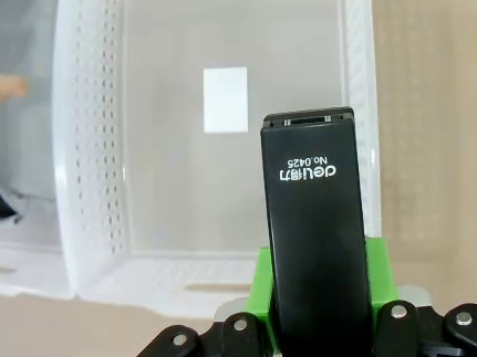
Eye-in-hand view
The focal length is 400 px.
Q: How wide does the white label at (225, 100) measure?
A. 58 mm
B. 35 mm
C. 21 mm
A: B
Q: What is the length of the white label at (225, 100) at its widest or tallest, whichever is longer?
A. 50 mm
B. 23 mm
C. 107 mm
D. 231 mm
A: A
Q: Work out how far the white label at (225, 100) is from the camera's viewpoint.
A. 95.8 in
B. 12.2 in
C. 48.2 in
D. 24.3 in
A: B
